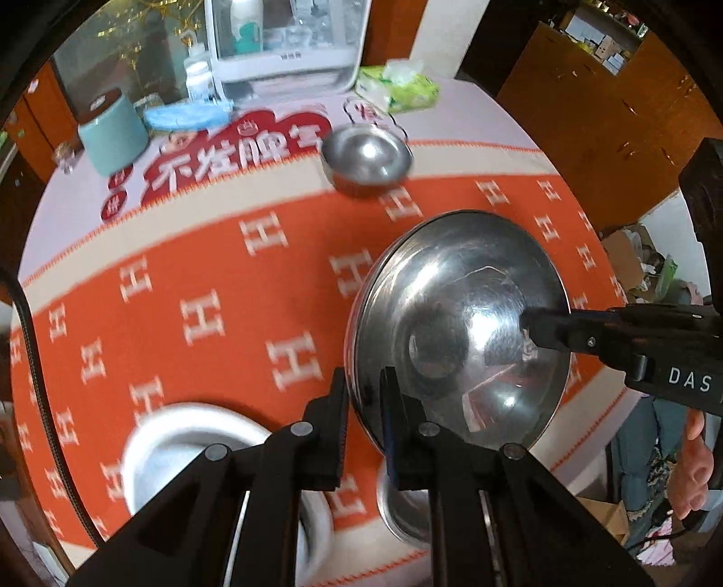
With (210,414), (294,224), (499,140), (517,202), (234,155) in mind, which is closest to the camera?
(210,414)

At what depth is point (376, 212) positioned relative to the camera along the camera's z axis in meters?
0.33

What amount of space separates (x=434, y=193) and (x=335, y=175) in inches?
5.91

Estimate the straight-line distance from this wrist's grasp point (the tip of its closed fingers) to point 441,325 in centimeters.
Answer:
4.9

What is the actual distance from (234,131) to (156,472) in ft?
1.53

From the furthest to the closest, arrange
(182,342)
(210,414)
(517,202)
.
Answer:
(517,202), (182,342), (210,414)

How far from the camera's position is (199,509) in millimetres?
43

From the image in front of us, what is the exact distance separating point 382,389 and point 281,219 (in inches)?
10.18

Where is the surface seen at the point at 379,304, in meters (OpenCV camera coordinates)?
(0.008, -0.001, 0.116)

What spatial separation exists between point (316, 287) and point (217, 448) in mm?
227

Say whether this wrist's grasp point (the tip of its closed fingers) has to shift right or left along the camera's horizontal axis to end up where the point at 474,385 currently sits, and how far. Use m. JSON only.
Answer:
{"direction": "right", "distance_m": 0.063}

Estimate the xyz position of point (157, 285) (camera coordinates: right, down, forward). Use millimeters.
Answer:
(-230, -24, 254)

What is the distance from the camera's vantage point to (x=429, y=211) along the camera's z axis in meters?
0.34

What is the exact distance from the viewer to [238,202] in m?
0.30

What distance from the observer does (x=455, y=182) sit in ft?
1.21

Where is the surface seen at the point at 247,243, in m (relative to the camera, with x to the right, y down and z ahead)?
(-0.125, -0.070, 0.286)

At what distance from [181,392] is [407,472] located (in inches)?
9.97

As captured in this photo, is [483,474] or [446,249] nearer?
[483,474]

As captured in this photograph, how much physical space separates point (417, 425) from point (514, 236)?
100 mm

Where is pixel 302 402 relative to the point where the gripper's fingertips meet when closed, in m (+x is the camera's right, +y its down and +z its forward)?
(-0.054, 0.056, 0.116)

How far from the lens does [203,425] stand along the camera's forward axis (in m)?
0.21

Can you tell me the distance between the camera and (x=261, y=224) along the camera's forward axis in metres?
0.30

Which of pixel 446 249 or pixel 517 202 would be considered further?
pixel 517 202

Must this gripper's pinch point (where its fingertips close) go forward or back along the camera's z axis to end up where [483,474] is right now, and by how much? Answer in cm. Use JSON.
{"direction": "back", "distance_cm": 6.8}

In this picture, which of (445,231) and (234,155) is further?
(234,155)

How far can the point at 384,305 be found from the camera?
0.12m

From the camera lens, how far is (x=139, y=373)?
0.22 metres
